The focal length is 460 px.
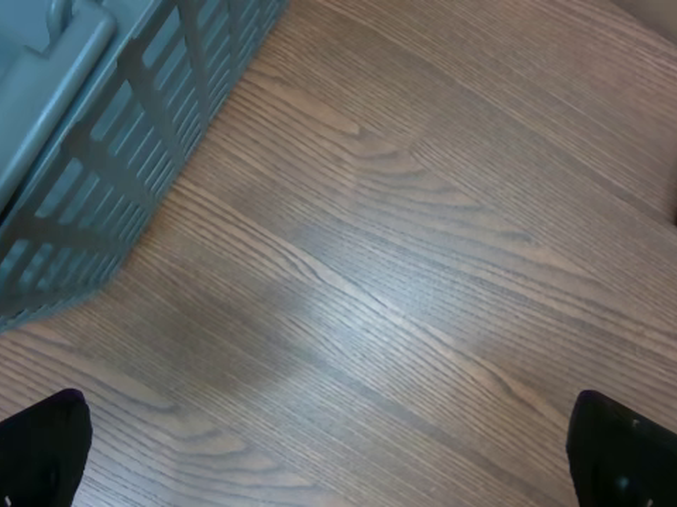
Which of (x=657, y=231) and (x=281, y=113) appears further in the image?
(x=657, y=231)

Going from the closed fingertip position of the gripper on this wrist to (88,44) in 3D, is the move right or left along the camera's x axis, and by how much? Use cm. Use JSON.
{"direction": "left", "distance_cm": 6.9}

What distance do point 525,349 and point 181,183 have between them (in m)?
0.34

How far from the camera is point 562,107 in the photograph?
0.44 m

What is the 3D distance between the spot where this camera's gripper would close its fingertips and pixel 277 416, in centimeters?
30.4

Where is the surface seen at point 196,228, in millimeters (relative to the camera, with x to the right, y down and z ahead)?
(-119, -21, 381)

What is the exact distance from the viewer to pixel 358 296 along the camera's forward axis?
1.304ft

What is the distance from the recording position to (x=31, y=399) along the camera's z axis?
1.150 ft

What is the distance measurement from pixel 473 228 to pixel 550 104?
0.479ft

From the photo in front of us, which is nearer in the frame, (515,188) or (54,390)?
(54,390)

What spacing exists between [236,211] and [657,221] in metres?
0.40

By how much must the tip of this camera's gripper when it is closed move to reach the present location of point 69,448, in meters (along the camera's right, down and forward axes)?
(-0.045, 0.002, -0.014)

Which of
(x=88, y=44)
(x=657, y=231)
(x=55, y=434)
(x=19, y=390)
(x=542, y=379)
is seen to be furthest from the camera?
(x=657, y=231)

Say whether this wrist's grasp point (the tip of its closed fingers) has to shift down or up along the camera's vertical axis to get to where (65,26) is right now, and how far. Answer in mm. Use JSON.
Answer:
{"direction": "up", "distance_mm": 101}

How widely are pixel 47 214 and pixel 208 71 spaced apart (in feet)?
0.45

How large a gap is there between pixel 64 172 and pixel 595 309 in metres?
0.44

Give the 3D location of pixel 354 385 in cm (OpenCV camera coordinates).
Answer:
(1.3, 11.2, 39.0)

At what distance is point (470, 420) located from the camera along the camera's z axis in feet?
1.32

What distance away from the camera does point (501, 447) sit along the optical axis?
0.41m

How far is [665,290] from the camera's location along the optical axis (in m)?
0.45

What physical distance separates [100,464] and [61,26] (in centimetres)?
34.2

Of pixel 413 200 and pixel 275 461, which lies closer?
pixel 275 461

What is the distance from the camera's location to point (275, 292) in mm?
387

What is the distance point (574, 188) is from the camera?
0.44 metres

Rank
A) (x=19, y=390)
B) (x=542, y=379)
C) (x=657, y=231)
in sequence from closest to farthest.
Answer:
1. (x=19, y=390)
2. (x=542, y=379)
3. (x=657, y=231)

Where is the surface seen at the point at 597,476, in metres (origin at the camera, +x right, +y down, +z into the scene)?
(0.046, 0.040, 0.082)

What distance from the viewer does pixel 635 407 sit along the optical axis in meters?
0.43
